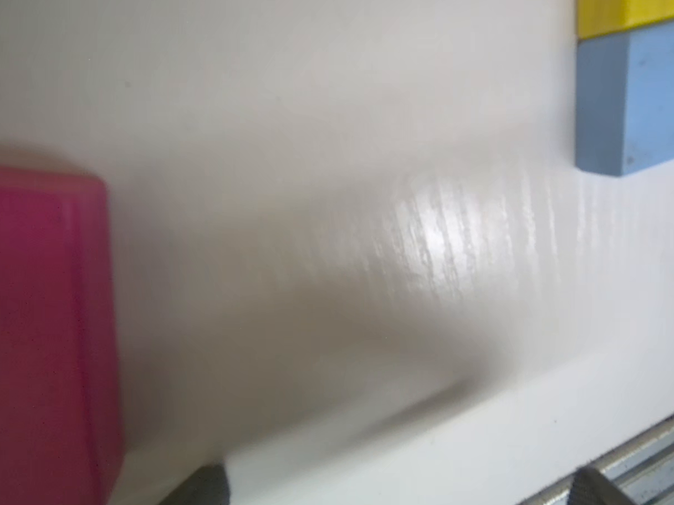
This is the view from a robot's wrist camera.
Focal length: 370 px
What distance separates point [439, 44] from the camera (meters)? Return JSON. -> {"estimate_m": 0.076}
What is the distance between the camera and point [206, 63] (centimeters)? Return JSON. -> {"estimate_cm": 7.2}
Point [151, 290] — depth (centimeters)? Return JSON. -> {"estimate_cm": 8.2}
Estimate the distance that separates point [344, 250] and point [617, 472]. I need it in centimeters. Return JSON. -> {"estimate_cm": 15.0}
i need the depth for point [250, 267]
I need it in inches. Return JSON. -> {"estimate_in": 3.3}
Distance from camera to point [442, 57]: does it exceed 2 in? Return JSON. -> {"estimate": true}
